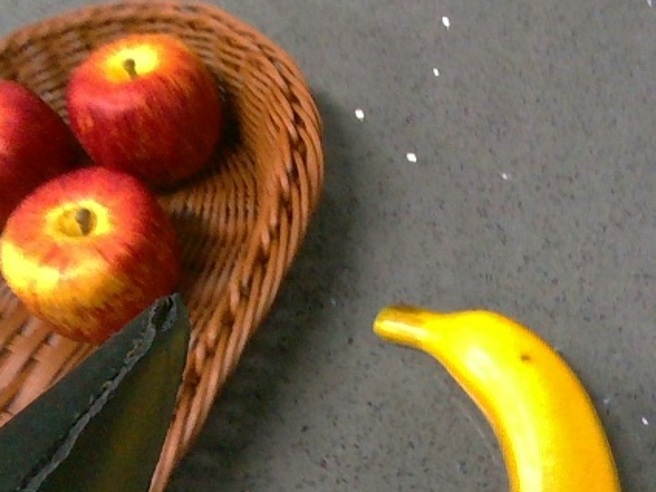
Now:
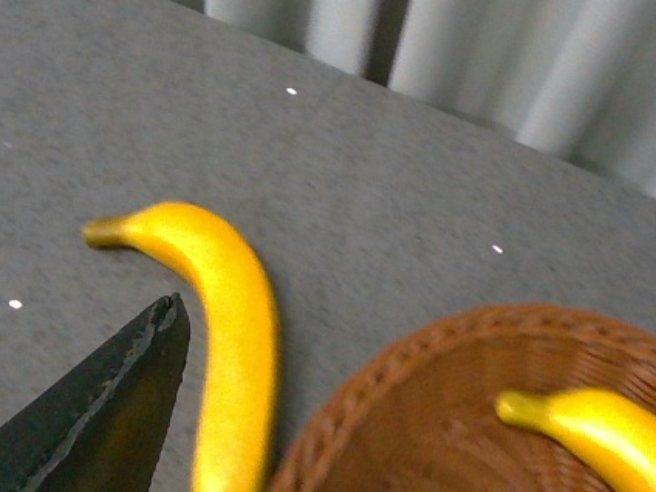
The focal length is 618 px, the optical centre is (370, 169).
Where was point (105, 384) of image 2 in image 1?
on the gripper
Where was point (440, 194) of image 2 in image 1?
out of view
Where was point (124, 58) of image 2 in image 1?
[592, 46]
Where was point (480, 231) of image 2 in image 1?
out of view
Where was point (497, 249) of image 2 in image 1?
out of view
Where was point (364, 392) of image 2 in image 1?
out of view
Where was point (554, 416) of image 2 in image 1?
out of view
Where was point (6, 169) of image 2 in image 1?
[521, 208]
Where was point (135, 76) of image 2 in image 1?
[615, 69]
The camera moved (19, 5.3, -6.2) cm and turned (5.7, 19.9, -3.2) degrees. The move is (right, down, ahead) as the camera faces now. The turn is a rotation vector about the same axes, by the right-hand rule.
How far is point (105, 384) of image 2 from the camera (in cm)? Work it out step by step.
Match in image 1: it moves with the camera, so can't triangulate
Depth ≈ 7.7 cm
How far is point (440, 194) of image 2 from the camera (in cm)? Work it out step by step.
Match in image 1: out of view, so can't triangulate
Depth ≈ 43.6 cm
